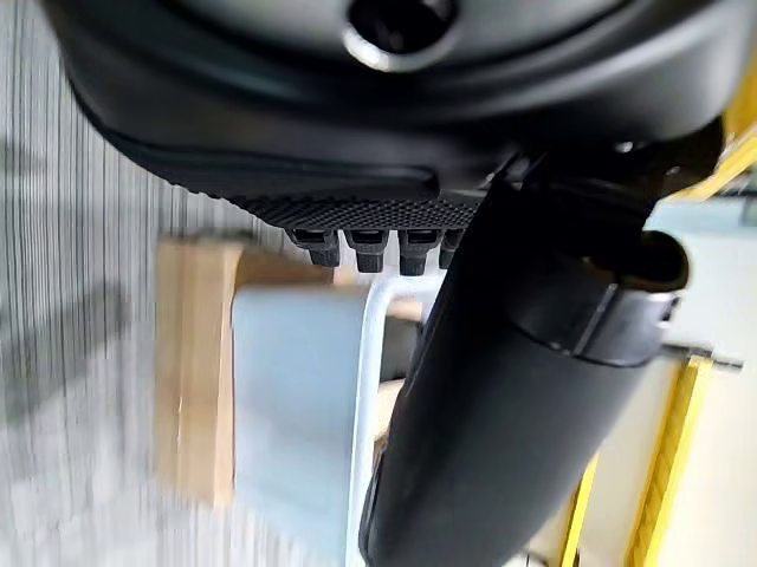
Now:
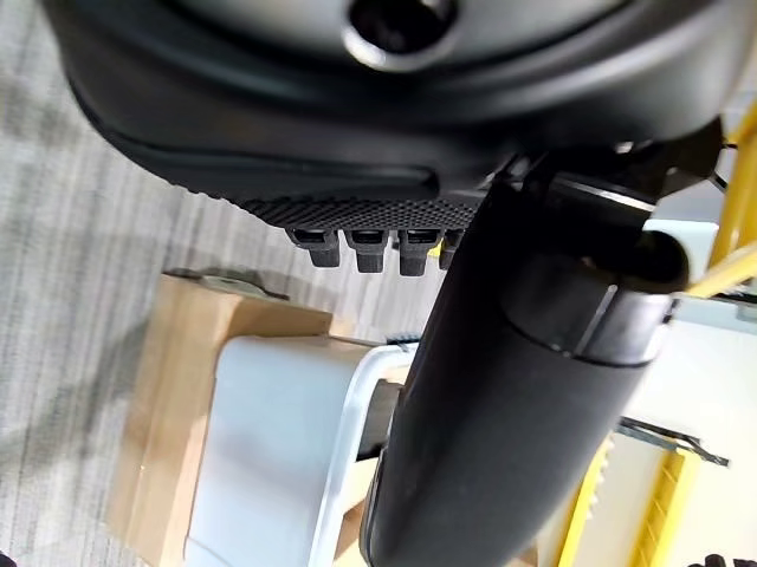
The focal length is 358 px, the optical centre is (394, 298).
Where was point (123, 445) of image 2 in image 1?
[157, 405]
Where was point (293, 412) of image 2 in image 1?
[310, 348]
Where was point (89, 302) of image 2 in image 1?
[95, 272]
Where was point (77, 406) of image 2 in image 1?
[106, 373]
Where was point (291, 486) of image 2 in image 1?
[319, 414]
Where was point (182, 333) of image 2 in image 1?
[191, 292]
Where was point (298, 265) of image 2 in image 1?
hidden
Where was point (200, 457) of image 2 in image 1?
[231, 404]
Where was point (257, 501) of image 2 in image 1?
[290, 433]
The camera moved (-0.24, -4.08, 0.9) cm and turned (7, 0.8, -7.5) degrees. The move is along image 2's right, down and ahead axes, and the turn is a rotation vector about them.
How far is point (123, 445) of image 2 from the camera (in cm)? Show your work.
Match in image 1: (157, 405)
Lens distortion: small
Without the rotation = (157, 405) rotated by (-7, -0.8, 7.5) degrees = (124, 421)
Parallax in y = 421 − 445 = -24 px
Pixels from centre = 421 − 298 = 123 px
Depth = (focal length × move down − pixels from centre × move ahead) ÷ parallax = (358 × (-4.08) − 123 × 0.9) ÷ (-24) = (-1460.64 − 110.7) ÷ (-24) = -1571.34 ÷ (-24) = 65.5 cm
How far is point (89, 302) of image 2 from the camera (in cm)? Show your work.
Match in image 1: (95, 272)
Lens distortion: small
Without the rotation = (95, 272) rotated by (-7, -0.8, 7.5) degrees = (92, 276)
Parallax in y = 276 − 302 = -26 px
Pixels from centre = 276 − 298 = -22 px
Depth = (focal length × move down − pixels from centre × move ahead) ÷ parallax = (358 × (-4.08) − (-22) × 0.9) ÷ (-26) = (-1460.64 − (-19.8)) ÷ (-26) = -1440.84 ÷ (-26) = 55.4 cm
